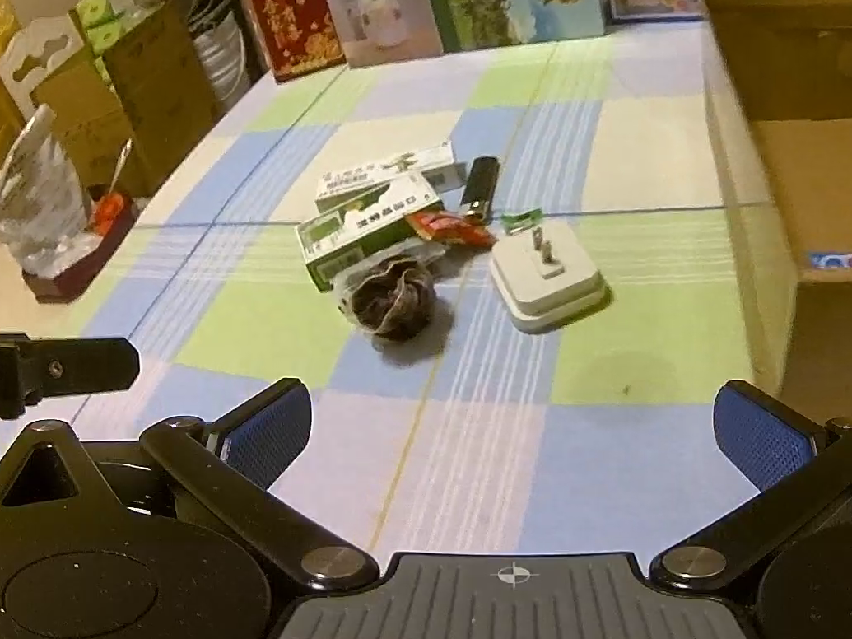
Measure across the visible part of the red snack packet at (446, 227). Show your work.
Real span ~ 6.4 cm
Endpoints: (408, 222), (491, 234)
Apparent span = sqrt((491 - 408)**2 + (234 - 222)**2) = 84 px
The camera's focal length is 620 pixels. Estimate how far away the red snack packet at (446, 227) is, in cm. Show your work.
Depth = focal length * real span / apparent span = 620 * 6.4 / 84 = 47.2 cm
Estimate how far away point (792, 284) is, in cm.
21.1
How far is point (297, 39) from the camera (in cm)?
76.9
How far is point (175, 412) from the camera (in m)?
0.385
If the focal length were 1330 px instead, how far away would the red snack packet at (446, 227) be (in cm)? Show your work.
Depth = focal length * real span / apparent span = 1330 * 6.4 / 84 = 101.3 cm
